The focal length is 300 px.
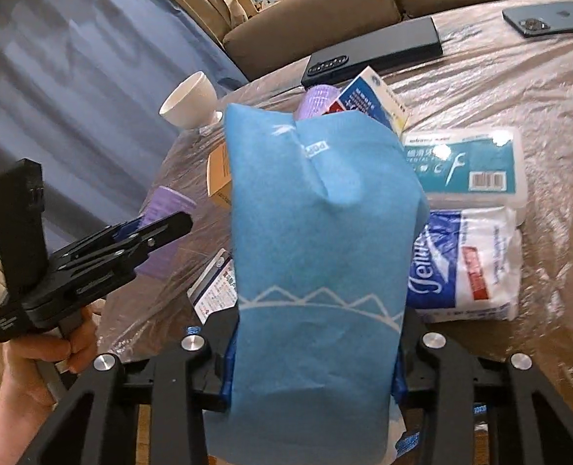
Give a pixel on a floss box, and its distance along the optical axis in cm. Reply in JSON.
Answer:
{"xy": [470, 167], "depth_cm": 13.6}

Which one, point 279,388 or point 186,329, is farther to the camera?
point 186,329

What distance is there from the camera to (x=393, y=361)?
0.074m

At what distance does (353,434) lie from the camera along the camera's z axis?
0.072 meters

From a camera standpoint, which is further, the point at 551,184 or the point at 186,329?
the point at 186,329

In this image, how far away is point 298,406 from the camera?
0.073 meters

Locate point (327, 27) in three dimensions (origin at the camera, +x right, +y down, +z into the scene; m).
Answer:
(0.181, -0.992, 1.217)

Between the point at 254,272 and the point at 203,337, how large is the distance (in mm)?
25

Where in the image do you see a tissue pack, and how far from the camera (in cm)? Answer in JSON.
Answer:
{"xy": [466, 270], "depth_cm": 11.2}

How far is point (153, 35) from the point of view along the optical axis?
1.082 m

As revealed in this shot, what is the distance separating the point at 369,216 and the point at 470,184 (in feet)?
0.301

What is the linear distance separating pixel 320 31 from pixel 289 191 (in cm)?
152.5

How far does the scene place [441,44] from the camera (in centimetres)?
22.6

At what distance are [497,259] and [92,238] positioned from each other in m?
0.293

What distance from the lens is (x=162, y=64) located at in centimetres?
112.7

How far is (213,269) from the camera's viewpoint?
22.8cm

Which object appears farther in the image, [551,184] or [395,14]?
[395,14]

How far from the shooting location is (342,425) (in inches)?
2.84

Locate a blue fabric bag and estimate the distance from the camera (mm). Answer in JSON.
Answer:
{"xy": [322, 275], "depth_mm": 78}

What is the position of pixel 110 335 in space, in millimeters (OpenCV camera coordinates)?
(-214, 127, 308)
